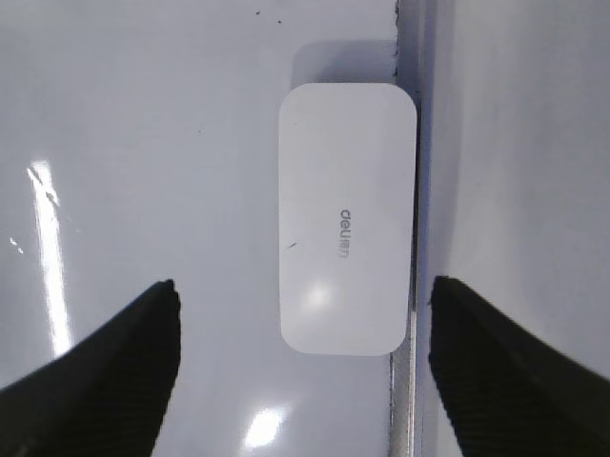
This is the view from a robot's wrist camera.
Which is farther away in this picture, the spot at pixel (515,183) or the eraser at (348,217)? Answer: The spot at pixel (515,183)
